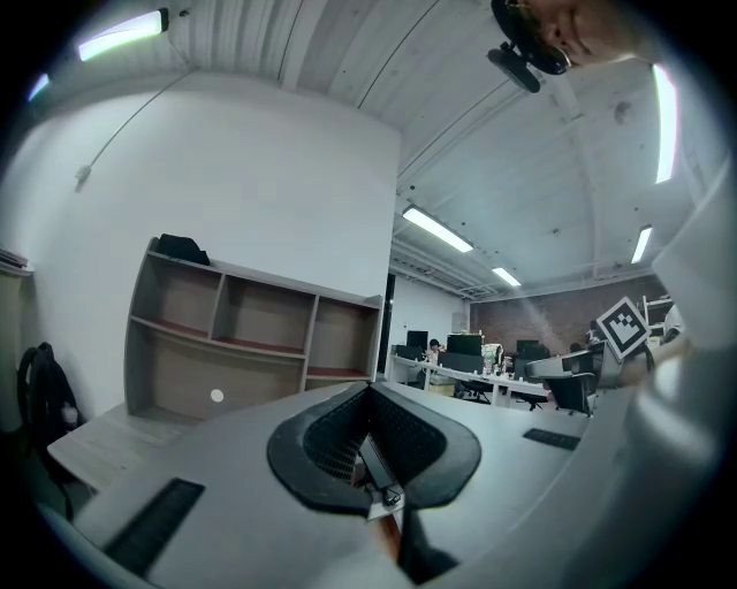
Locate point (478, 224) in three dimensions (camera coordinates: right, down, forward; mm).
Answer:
(1672, -1032, 2251)

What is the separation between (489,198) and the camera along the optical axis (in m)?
1.726

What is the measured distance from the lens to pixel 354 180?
0.872 metres

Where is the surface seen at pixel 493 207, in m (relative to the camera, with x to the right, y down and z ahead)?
(1.659, -1.131, 1.848)

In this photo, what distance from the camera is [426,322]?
4390 millimetres

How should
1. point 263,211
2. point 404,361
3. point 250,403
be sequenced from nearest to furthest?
point 250,403
point 263,211
point 404,361

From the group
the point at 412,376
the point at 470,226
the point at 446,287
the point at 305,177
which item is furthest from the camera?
the point at 446,287

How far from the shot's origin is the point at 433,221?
178.5cm

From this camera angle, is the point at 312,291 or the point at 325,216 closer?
the point at 312,291

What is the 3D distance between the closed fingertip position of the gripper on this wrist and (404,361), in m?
3.629

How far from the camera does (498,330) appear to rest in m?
4.144

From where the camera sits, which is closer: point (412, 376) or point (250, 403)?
point (250, 403)

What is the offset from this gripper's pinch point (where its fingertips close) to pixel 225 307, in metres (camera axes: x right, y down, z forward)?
(-0.500, -0.002, 0.385)

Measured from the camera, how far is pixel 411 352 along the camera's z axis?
10.588 feet

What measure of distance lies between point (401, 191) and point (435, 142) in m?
0.767

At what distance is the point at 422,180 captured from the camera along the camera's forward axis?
1.738 m

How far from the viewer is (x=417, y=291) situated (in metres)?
4.416

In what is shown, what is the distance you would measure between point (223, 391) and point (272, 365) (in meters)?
0.218

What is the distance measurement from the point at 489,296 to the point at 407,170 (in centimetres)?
448.4

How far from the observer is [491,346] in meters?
2.724

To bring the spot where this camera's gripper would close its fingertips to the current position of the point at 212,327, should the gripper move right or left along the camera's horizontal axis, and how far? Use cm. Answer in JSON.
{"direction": "left", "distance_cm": 47.2}

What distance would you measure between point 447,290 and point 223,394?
206.56 inches

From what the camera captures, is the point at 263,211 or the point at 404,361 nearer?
the point at 263,211

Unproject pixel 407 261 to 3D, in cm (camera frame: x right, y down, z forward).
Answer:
(90.1, -72.0, 387.5)

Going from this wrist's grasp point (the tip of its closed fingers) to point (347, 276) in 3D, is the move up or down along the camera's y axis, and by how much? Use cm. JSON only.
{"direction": "up", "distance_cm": 12.8}

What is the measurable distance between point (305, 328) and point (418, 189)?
6.766 feet

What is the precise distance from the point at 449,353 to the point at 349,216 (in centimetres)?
246.5
